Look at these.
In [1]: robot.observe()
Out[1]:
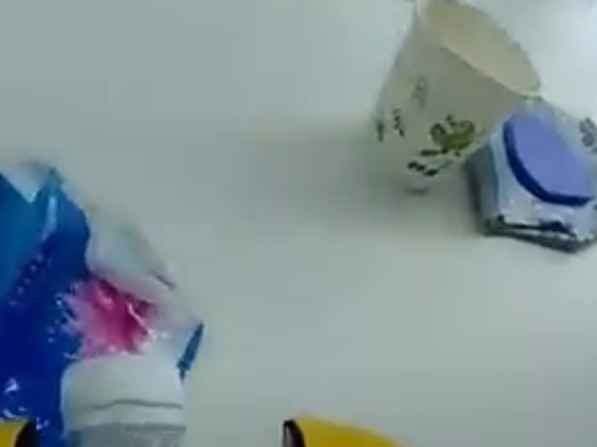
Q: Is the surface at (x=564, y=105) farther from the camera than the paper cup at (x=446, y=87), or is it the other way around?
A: the surface at (x=564, y=105)
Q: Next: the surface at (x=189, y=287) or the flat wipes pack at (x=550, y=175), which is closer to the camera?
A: the surface at (x=189, y=287)
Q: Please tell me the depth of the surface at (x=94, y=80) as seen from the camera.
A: 20.3 centimetres
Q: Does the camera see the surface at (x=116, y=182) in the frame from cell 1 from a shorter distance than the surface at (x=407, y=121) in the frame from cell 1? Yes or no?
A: yes
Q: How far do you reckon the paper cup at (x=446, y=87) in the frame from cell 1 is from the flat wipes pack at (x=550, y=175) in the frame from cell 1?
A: 15.5 centimetres
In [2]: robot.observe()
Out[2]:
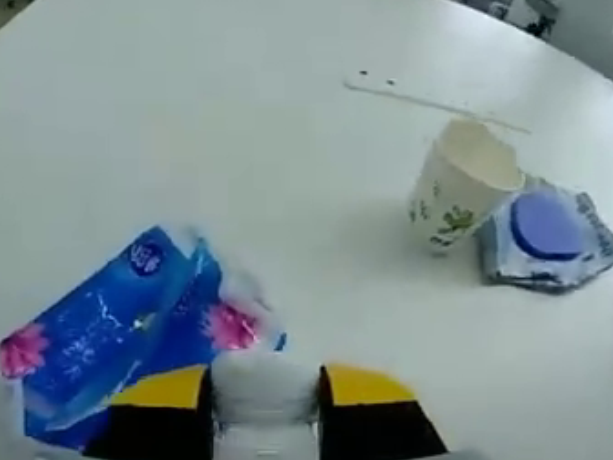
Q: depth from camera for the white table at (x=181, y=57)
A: 36.4 centimetres
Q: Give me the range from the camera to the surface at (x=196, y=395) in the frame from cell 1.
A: 14.9 centimetres
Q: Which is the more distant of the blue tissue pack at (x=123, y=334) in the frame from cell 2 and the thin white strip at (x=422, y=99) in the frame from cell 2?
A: the thin white strip
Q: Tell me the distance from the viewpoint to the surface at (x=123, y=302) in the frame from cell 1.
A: 14.5 centimetres
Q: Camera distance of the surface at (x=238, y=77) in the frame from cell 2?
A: 36.2 centimetres
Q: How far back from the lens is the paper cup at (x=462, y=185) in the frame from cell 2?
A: 22.4 centimetres
